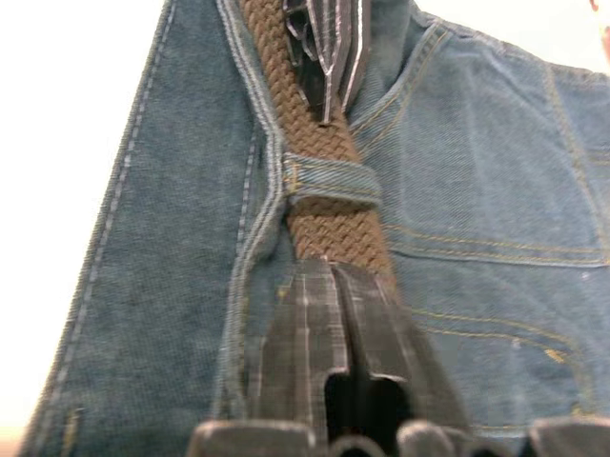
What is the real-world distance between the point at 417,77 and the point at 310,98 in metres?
0.079

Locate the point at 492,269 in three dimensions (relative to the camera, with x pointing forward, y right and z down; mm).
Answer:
(163, 82, 19)

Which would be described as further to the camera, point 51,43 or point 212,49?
point 212,49

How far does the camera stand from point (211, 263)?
0.351ft

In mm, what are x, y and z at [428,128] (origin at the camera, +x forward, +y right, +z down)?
(178, 58, -47)

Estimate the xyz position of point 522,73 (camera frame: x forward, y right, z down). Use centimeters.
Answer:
(24.2, 14.1, -10.0)

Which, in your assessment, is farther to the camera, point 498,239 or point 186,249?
point 498,239

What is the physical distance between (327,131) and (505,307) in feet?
0.350

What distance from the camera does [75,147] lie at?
0.102 metres

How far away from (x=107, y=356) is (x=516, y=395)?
14.5 centimetres

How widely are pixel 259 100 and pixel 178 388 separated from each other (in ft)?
0.309

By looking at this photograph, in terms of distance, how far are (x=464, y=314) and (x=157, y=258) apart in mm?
117

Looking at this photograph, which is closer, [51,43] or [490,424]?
[51,43]

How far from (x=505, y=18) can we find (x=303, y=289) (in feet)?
0.937

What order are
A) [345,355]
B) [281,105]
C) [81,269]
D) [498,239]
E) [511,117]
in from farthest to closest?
1. [511,117]
2. [498,239]
3. [281,105]
4. [81,269]
5. [345,355]

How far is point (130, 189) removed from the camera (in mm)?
106

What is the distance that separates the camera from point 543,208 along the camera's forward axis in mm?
202

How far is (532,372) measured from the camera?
153 millimetres

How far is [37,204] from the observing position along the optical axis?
9.3cm

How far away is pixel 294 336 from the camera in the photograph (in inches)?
2.57

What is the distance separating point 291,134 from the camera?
0.128 m

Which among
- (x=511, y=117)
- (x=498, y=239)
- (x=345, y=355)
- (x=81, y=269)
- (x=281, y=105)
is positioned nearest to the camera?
(x=345, y=355)

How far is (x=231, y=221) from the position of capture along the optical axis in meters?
0.115
